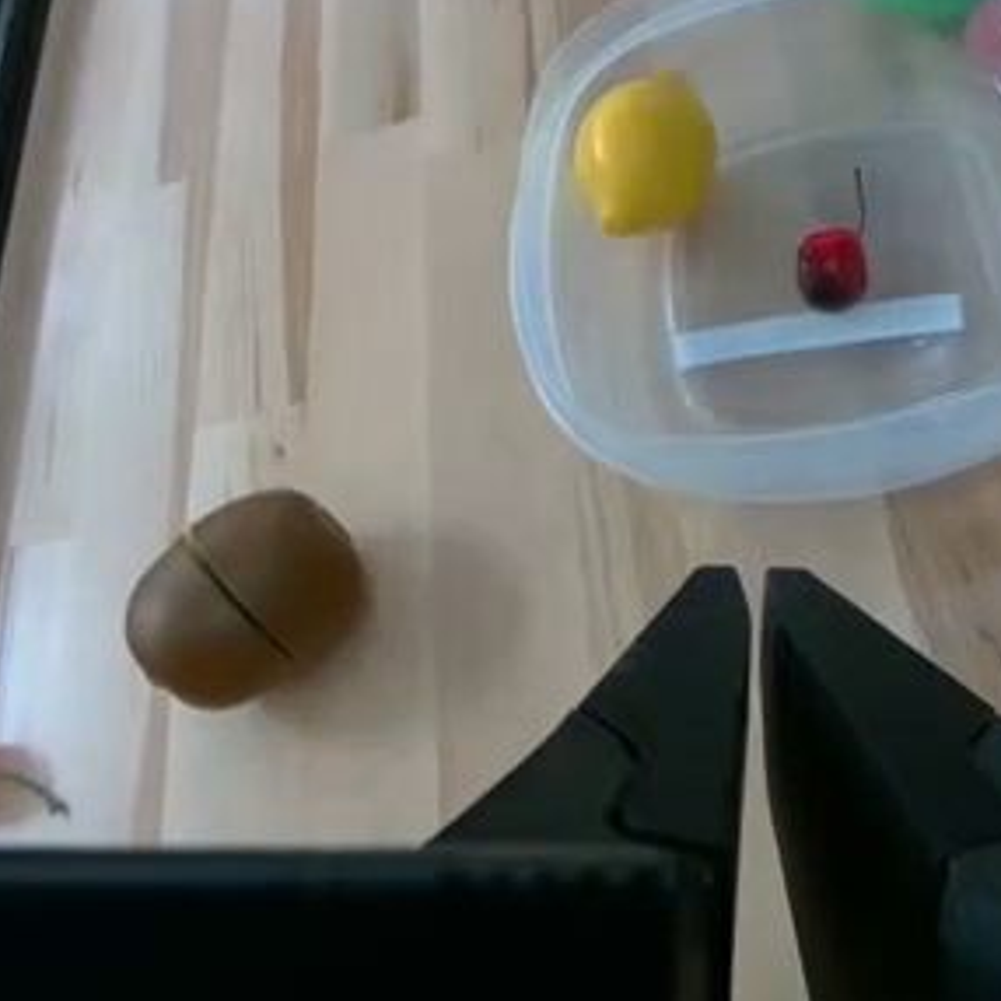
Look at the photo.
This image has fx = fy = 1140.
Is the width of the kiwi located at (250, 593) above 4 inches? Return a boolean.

False

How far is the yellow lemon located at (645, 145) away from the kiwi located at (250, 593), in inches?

6.7 inches.

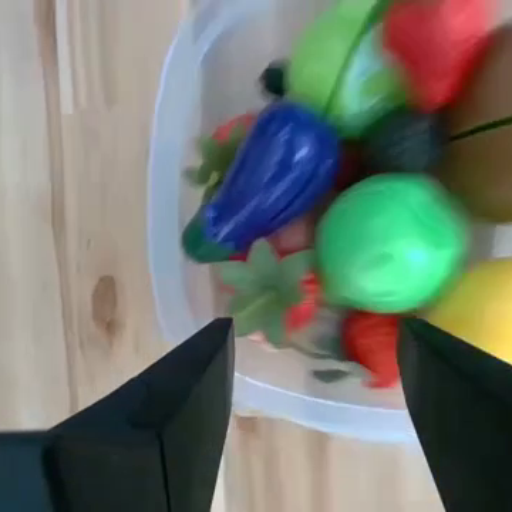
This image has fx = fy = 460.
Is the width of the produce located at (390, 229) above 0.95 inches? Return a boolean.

True

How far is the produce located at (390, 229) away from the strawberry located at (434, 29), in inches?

2.3 inches.

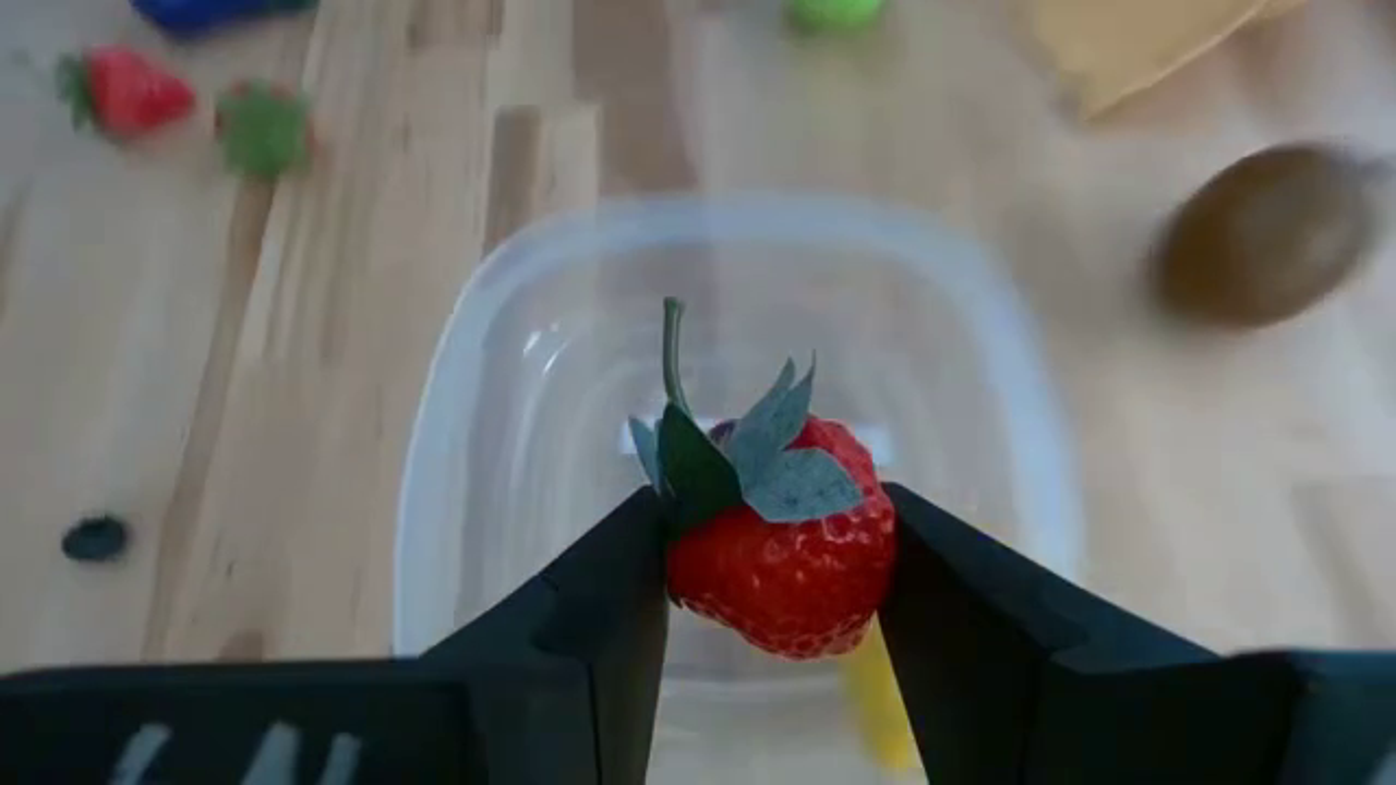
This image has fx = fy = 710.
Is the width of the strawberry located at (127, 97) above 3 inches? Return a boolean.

False

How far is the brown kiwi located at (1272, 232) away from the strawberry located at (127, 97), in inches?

16.1 inches.

